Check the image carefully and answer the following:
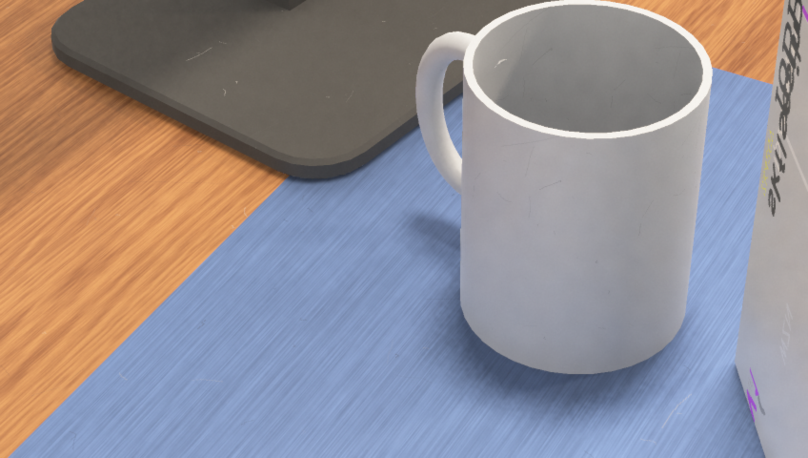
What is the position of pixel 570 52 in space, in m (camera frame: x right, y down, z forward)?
(0.059, -0.062, 0.672)

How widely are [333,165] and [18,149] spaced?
0.131 meters

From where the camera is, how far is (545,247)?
2.063ft

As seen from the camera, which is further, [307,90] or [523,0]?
[523,0]

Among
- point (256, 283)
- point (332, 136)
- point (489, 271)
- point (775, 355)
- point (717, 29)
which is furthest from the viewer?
point (717, 29)

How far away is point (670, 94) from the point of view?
0.663 m

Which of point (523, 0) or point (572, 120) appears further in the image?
point (523, 0)

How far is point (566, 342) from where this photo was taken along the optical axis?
652 millimetres

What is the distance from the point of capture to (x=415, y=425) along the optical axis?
2.108ft

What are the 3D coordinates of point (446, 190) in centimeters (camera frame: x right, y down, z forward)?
(1.7, -1.5, 74.4)

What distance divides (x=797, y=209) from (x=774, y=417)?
7.9 centimetres

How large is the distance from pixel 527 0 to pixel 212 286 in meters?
0.221

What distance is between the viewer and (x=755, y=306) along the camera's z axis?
630 mm

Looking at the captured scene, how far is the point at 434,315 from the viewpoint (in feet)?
2.251

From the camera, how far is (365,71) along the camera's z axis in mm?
792

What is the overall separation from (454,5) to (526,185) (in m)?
0.231

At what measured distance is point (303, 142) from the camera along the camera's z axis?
0.752 metres
